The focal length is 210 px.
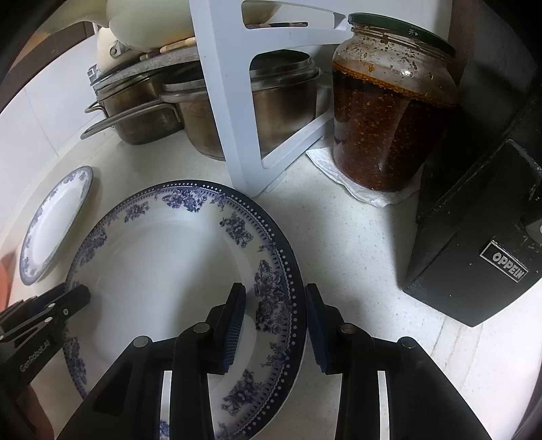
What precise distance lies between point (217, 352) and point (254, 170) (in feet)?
0.367

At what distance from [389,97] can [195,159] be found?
0.622 ft

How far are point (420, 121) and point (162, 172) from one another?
239 mm

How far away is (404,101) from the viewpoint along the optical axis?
0.286 feet

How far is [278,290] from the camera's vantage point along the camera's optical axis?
4.43 inches

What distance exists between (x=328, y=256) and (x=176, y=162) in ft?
0.608

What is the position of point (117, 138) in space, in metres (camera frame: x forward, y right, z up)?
(0.275, -0.288, 0.174)

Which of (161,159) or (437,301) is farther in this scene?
(161,159)

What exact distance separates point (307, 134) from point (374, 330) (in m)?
0.167

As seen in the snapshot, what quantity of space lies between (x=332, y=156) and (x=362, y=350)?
16.8 centimetres

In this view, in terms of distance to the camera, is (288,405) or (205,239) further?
(205,239)

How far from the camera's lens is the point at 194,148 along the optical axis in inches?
8.50

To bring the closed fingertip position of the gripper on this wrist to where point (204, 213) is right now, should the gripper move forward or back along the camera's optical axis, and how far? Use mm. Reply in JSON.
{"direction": "forward", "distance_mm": 22}

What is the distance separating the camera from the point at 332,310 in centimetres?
8.6

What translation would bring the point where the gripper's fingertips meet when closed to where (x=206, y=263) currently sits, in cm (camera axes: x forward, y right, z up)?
(0.7, -4.7, 1.6)

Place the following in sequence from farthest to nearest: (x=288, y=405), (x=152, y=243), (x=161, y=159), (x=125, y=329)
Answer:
(x=161, y=159)
(x=152, y=243)
(x=125, y=329)
(x=288, y=405)

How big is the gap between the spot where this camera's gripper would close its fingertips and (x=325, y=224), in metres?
0.059

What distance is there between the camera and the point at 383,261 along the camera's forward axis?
5.17 inches

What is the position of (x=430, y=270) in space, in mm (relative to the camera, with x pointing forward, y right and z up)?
(91, 86, -21)

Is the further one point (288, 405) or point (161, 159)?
point (161, 159)

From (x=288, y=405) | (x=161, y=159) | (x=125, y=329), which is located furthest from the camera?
(x=161, y=159)

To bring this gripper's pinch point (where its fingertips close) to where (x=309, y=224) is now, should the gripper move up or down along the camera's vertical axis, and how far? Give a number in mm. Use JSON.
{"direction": "up", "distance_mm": 43}

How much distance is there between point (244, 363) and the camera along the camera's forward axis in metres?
0.096

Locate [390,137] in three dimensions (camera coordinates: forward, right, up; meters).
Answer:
(0.116, 0.079, 0.065)

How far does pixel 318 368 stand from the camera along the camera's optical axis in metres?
0.099

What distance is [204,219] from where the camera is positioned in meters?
0.150

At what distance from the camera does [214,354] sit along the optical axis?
0.063m
